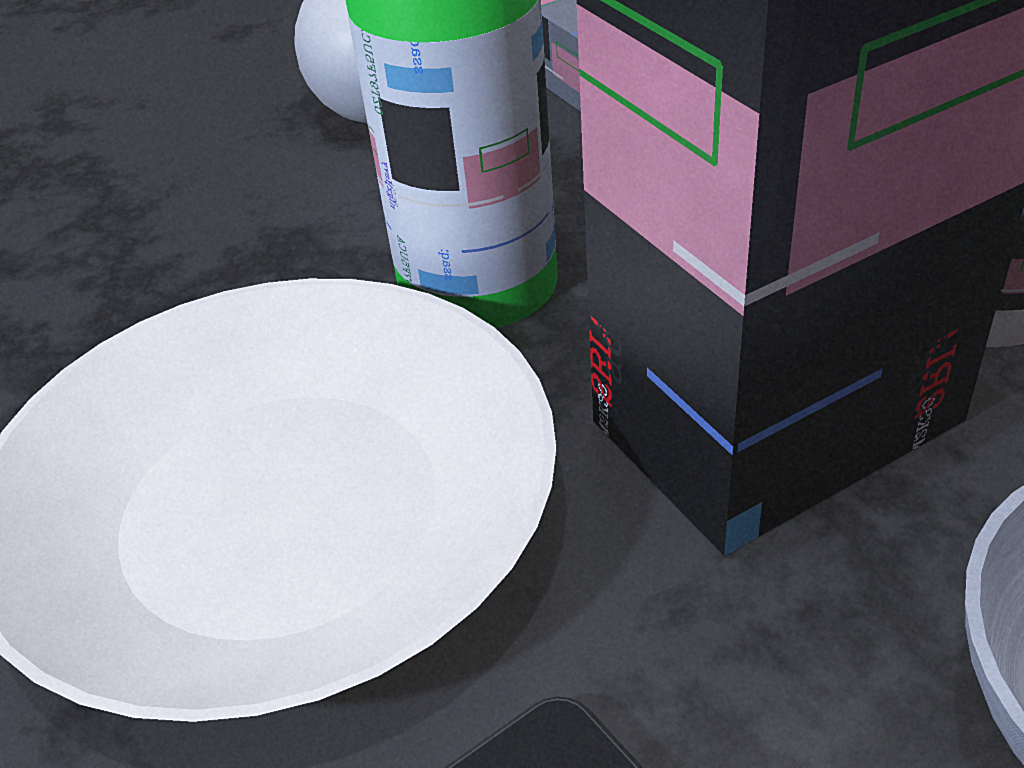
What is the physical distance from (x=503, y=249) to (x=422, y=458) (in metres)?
0.076

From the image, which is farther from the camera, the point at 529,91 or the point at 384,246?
the point at 384,246

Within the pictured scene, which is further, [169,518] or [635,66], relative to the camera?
[169,518]

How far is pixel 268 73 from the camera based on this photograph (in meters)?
0.540

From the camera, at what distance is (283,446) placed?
34.6cm

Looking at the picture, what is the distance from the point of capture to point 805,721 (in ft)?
0.884

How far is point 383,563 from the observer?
31.0cm

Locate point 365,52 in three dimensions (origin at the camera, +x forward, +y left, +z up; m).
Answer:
(0.330, 0.043, 0.097)

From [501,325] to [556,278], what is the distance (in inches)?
1.18

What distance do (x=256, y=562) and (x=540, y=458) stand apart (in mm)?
84

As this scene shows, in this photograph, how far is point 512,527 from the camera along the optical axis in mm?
293

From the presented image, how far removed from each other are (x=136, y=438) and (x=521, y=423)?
0.398 ft

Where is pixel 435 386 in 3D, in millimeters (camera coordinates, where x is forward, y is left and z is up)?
(350, 24, -1)

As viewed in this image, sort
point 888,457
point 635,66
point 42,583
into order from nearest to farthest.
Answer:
point 635,66
point 42,583
point 888,457

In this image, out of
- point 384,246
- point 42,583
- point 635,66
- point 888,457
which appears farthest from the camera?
point 384,246

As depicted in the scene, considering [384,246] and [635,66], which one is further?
[384,246]

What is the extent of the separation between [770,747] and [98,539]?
7.53 inches

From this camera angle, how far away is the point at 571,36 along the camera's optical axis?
0.470m

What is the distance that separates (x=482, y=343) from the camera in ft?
1.136

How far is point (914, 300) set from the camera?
0.283m

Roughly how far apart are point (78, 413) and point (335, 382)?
78mm

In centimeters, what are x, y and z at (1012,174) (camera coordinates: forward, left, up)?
(27.4, -12.2, 5.1)

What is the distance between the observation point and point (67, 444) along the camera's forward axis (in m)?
0.337
